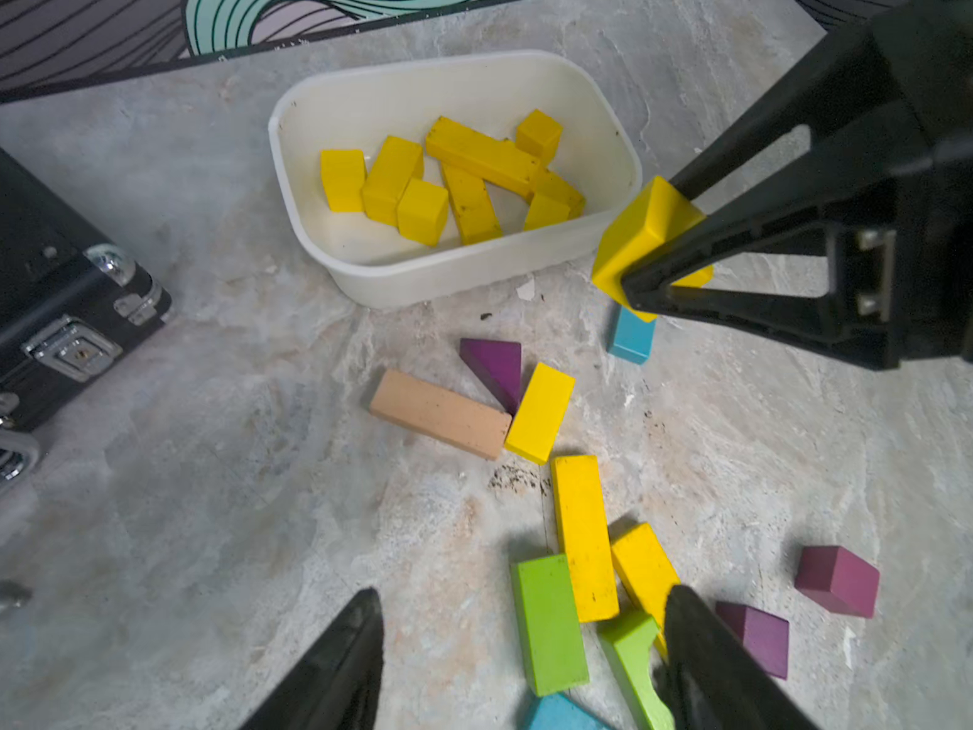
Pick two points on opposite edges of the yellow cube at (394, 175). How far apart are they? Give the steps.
True size: about 6.4 cm
Edge pixels: (373, 219), (411, 142)
Apparent size = sqrt((411 - 373)^2 + (219 - 142)^2) = 86 px
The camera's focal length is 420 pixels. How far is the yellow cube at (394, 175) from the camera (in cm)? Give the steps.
Distance = focal length * true size / apparent size = 420 * 6.4 / 86 = 31.3 cm
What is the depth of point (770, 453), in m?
0.321
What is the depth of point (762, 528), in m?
0.299
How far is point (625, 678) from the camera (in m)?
0.233
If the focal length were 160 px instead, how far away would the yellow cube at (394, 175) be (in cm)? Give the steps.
Distance = focal length * true size / apparent size = 160 * 6.4 / 86 = 11.9 cm
